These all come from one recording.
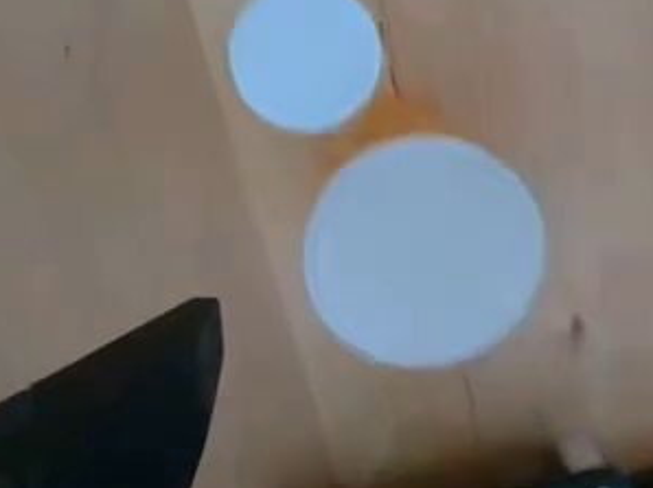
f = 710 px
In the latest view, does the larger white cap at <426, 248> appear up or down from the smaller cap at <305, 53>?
Down
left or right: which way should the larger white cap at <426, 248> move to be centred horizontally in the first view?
Left
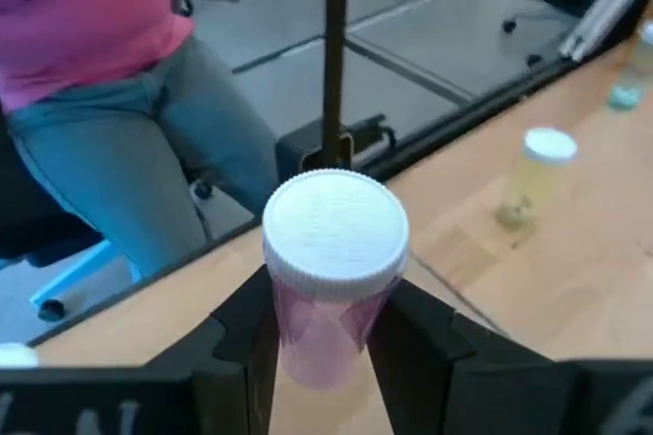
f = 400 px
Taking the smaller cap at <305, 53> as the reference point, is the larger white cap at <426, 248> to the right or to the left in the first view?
Right
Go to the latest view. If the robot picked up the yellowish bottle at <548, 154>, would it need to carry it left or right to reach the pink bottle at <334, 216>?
Left
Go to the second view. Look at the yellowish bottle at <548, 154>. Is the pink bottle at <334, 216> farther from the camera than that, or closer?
Closer
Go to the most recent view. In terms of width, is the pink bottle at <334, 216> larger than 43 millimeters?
No
